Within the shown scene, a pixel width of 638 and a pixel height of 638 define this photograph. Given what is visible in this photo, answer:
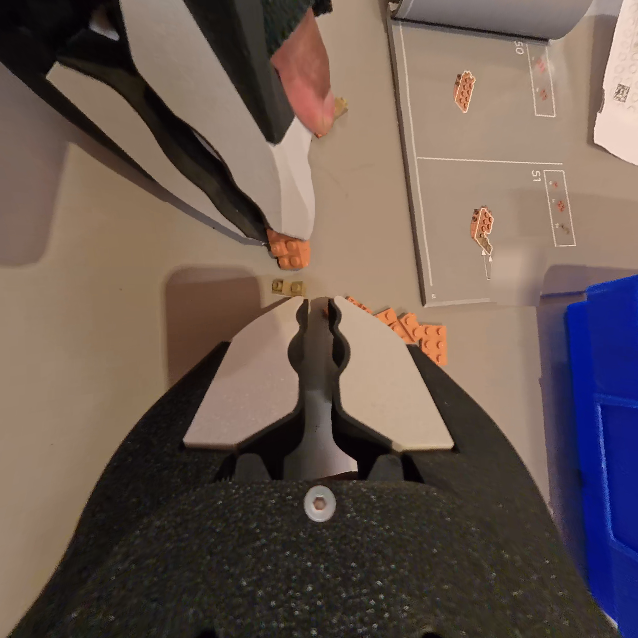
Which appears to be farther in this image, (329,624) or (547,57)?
(547,57)

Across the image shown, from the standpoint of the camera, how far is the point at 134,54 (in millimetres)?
68

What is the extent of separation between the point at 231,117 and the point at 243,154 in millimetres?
11

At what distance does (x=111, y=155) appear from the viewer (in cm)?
13.7

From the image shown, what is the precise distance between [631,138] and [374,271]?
0.786 ft

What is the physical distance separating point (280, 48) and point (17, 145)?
0.472 ft

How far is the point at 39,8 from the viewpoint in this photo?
0.07m

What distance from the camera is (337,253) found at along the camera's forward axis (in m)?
0.16

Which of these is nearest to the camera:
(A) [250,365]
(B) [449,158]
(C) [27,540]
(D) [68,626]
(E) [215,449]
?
(D) [68,626]

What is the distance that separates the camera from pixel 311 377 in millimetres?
148

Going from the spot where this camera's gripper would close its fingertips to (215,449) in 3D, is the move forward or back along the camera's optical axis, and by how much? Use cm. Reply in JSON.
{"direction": "back", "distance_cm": 8.1}

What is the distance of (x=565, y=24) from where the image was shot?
0.588ft

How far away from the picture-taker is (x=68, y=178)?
0.435ft

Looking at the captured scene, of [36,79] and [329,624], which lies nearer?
[329,624]

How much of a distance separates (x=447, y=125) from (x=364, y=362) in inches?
7.08

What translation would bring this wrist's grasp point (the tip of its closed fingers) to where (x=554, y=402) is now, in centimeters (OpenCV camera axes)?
(15.5, 6.5, 3.2)

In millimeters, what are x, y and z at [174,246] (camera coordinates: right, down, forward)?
(-76, -38, 140)

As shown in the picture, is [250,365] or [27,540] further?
[27,540]

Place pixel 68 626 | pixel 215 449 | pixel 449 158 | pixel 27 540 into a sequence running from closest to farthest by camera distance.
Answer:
pixel 68 626 < pixel 215 449 < pixel 27 540 < pixel 449 158

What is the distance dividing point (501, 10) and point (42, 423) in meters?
0.34

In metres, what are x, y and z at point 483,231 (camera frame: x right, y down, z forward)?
(0.107, -0.057, 0.174)

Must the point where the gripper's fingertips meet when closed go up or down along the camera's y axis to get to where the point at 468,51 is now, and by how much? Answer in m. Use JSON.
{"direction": "up", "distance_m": 0.172}

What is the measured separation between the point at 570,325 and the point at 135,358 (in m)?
0.26

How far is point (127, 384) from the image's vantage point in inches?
5.12

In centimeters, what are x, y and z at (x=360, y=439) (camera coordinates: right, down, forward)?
(1.1, 3.1, 6.9)

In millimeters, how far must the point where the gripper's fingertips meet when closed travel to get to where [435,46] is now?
189

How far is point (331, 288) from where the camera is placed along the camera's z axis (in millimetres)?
154
